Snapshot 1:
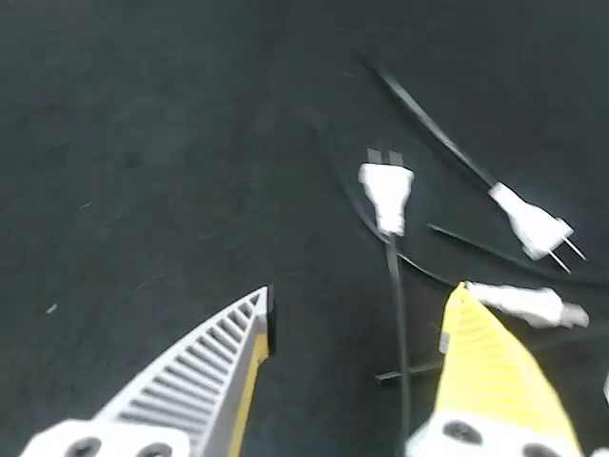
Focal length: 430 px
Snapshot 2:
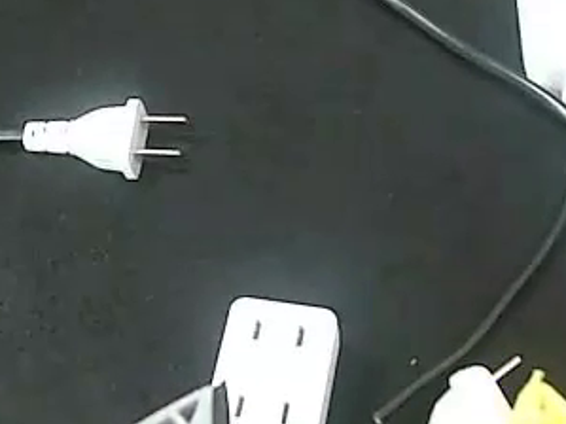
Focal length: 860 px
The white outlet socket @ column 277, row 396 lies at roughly 22 cm from the camera.
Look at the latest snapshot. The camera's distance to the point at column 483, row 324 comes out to 25 cm.
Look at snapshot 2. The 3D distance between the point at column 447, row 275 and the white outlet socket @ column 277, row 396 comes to 7 cm.
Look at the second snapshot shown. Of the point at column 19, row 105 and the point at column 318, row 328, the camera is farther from the point at column 19, row 105.
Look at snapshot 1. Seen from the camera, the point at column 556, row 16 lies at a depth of 31 cm.
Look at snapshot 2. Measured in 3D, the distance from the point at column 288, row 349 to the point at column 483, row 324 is 6 cm.
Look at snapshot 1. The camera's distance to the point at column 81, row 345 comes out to 20 cm.
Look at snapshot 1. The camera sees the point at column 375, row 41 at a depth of 29 cm.
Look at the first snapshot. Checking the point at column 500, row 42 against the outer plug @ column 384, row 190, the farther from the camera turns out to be the point at column 500, row 42.
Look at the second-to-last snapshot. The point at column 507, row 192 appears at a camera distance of 24 cm.
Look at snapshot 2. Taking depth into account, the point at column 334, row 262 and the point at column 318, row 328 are 4 cm apart.
